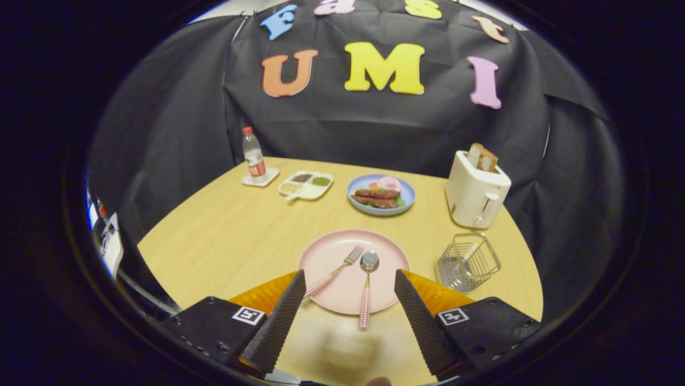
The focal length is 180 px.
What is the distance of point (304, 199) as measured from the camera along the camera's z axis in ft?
1.74

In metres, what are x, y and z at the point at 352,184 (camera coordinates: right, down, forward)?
(0.031, -0.032, 0.557)

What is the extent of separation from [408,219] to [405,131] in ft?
1.48

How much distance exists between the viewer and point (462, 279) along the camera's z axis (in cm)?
20.3

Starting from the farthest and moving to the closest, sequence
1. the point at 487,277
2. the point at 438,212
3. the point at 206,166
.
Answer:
1. the point at 206,166
2. the point at 438,212
3. the point at 487,277

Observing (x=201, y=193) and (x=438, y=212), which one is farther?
(x=201, y=193)

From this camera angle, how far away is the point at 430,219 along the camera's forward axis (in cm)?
44.1

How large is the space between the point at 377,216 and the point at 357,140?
1.472ft

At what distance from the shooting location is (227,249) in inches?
13.47

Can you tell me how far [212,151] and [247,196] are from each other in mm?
579

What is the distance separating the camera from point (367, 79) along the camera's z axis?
1.978 ft

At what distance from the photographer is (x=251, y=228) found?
410mm

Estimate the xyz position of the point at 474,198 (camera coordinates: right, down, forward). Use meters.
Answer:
(0.312, 0.016, 0.346)

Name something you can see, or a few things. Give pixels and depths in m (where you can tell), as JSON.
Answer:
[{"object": "worktop", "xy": [225, 240], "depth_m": 0.367}, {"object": "toaster", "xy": [476, 195], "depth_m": 0.338}, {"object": "wire cutlery holder", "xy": [467, 261]}, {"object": "pink plate", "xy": [331, 257], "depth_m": 0.335}, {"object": "spoon", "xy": [367, 285], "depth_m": 0.274}]

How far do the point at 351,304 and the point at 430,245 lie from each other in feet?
0.75

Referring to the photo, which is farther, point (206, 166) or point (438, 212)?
point (206, 166)

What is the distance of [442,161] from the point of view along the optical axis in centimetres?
69.8

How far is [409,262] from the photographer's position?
0.956 feet
